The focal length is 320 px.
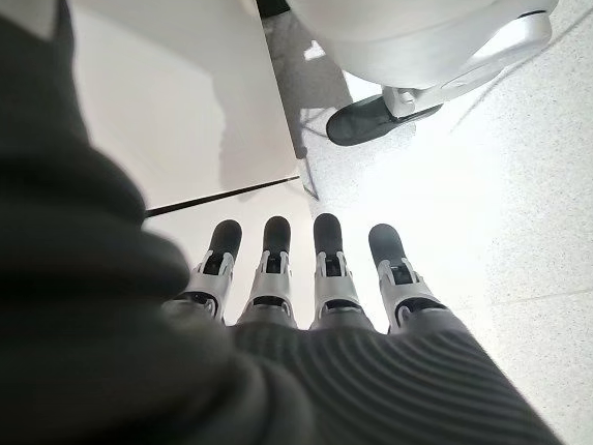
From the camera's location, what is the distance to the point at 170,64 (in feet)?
0.704

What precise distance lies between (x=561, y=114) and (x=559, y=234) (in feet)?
0.571

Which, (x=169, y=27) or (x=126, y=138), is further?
(x=169, y=27)

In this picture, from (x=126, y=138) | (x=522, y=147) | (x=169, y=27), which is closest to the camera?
(x=126, y=138)

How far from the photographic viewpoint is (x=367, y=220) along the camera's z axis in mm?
584

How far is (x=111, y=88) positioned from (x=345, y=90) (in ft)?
1.586

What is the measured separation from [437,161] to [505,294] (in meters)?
0.236

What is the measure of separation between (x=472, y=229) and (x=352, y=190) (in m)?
0.196

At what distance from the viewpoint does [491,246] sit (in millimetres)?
544

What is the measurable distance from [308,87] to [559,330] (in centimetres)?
56.1

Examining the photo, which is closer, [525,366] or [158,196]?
[158,196]

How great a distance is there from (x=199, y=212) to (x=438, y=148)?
0.451 metres

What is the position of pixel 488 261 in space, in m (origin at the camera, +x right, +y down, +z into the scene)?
(0.305, 0.060, 0.549)

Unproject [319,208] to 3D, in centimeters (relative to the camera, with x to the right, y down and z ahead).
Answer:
(4.2, -2.7, 59.9)

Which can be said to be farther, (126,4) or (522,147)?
(522,147)

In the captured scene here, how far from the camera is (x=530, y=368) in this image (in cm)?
56.4

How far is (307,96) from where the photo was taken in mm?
584

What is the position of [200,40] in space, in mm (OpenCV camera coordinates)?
(-83, -158, 275)

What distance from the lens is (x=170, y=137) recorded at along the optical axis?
195 mm

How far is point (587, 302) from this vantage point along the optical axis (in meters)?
0.529

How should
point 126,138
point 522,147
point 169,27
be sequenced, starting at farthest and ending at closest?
point 522,147
point 169,27
point 126,138

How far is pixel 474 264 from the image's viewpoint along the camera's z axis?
0.555m

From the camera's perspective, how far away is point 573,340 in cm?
54.3
